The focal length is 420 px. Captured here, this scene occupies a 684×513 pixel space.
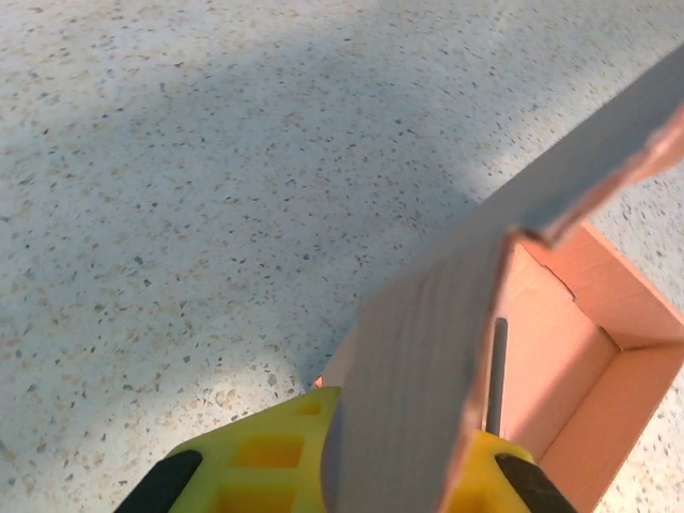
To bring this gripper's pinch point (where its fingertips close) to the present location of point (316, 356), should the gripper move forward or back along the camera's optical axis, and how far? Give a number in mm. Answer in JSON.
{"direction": "forward", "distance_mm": 105}

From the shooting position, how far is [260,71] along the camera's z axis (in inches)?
9.88

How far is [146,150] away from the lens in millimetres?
216

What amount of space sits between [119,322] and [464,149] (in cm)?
21.8

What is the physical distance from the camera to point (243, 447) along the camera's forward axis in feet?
0.219

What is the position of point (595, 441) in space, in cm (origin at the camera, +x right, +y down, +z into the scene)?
(11.8, 8.7, 19.2)

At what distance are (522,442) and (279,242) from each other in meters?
0.157

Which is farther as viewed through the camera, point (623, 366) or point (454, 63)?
point (454, 63)

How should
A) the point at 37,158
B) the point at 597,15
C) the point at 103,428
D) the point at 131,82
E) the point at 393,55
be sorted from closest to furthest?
the point at 103,428
the point at 37,158
the point at 131,82
the point at 393,55
the point at 597,15

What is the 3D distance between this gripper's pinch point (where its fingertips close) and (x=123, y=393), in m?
0.127

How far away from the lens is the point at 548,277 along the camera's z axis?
0.773 ft

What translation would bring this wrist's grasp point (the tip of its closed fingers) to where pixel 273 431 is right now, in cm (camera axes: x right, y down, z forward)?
(-1.3, -0.5, -2.3)

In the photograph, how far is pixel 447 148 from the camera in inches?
10.33

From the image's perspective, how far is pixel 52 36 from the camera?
0.227m

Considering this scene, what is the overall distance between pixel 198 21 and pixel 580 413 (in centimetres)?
31.1

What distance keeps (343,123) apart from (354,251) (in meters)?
0.083

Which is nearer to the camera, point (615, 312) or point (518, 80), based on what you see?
point (615, 312)

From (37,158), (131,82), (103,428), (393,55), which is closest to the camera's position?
(103,428)

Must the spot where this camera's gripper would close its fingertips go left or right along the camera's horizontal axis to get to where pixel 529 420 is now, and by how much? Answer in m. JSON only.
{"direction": "right", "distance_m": 0.093}

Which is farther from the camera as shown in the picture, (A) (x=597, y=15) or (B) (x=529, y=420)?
(A) (x=597, y=15)

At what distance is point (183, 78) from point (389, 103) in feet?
0.409

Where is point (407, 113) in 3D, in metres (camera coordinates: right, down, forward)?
(0.042, -0.091, 0.265)

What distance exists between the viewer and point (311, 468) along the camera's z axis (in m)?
0.059

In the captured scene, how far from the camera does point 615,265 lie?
0.667ft

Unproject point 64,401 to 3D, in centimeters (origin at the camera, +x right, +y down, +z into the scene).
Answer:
(-11.4, 6.0, 16.9)

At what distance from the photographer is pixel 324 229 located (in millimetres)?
223

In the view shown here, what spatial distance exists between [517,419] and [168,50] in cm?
27.9
